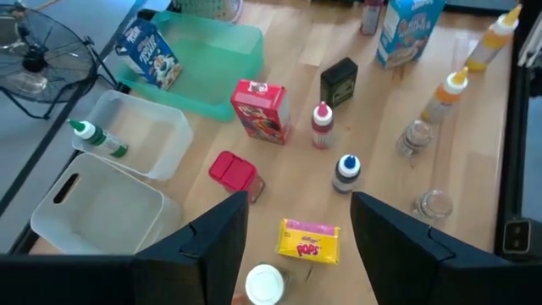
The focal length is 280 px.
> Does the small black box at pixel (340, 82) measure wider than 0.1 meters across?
No
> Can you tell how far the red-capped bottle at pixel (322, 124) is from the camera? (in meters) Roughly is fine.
0.40
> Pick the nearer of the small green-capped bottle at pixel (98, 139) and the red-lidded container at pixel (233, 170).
red-lidded container
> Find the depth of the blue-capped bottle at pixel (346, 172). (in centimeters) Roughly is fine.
36
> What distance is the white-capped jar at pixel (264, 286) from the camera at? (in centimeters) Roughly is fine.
31
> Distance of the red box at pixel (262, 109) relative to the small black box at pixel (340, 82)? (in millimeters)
140
